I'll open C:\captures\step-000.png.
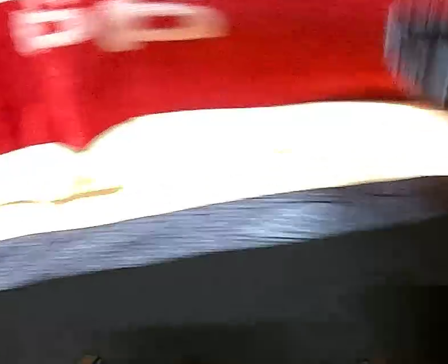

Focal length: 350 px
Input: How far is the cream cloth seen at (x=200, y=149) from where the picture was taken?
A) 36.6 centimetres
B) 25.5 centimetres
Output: B
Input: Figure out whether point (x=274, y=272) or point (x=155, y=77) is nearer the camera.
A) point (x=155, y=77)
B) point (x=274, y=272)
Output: B
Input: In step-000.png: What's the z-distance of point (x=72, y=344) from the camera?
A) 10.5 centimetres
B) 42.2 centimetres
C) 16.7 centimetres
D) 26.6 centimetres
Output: C
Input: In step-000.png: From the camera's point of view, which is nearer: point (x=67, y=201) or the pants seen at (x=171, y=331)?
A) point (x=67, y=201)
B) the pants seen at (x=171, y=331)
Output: B
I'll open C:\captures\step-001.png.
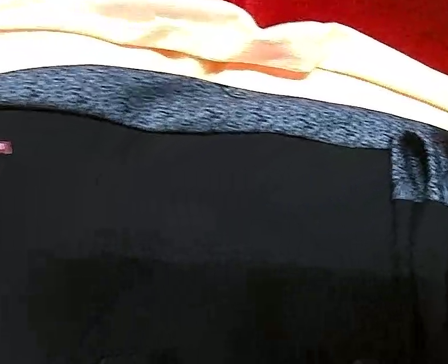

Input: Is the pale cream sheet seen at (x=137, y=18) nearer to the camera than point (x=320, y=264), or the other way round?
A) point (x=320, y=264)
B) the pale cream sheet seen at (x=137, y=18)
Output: A
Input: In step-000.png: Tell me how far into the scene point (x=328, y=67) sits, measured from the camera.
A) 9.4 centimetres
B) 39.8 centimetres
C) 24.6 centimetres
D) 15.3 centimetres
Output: C
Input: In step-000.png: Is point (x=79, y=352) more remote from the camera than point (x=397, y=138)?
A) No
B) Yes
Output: A
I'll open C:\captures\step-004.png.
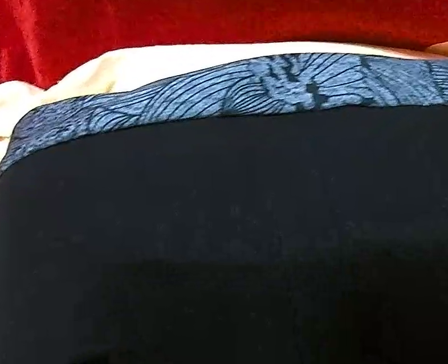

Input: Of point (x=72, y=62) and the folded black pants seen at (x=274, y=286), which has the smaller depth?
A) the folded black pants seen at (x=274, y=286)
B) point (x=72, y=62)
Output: A
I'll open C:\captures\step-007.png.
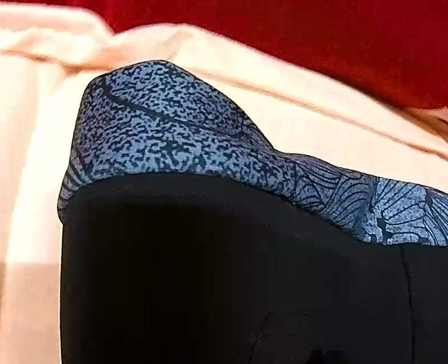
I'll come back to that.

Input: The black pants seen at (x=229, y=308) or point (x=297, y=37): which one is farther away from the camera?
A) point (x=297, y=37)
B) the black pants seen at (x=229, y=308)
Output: A
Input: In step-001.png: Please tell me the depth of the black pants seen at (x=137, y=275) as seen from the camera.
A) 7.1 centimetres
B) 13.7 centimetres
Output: B
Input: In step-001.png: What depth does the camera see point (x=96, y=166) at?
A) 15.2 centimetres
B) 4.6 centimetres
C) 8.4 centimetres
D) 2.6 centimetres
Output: A
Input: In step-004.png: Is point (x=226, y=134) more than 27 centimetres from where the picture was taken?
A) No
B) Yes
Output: A
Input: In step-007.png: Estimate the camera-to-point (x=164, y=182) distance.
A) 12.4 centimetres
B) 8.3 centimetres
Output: B
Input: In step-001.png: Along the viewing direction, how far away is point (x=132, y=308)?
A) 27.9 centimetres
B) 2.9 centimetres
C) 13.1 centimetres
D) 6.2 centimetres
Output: C
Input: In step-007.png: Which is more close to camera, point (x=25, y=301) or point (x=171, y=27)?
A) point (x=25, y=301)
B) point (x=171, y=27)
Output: A
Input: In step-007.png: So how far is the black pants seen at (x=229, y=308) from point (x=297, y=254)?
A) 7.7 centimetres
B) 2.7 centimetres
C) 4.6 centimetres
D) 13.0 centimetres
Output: B
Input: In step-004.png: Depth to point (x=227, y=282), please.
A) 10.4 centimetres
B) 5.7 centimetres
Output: A
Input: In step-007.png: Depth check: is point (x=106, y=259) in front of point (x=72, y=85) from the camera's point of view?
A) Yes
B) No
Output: A
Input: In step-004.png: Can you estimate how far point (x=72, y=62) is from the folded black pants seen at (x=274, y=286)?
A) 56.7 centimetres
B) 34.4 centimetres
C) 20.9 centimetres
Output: C
